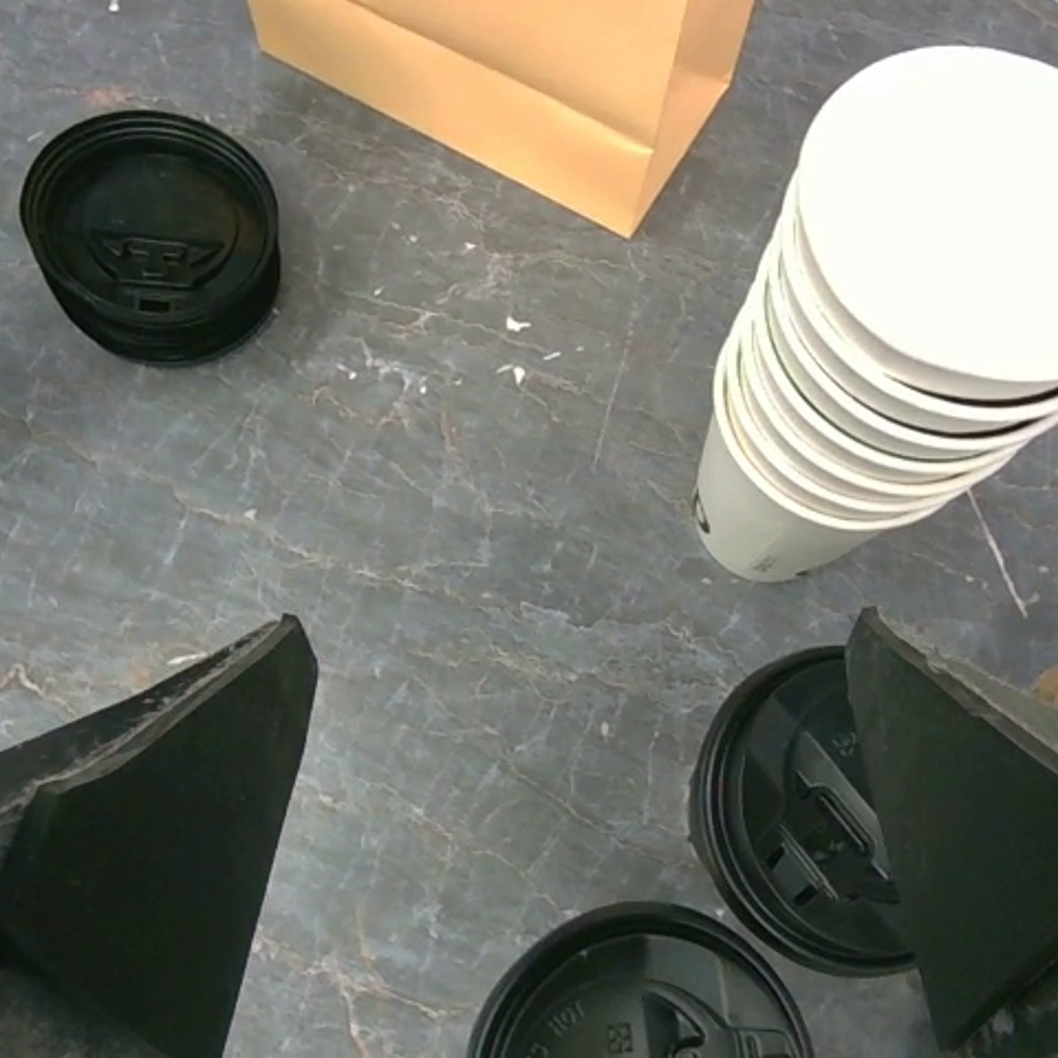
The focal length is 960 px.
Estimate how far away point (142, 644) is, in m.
0.37
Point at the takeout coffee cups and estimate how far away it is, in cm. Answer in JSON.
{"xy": [915, 331], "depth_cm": 19.9}
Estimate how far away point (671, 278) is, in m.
0.45
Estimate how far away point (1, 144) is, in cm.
44.1
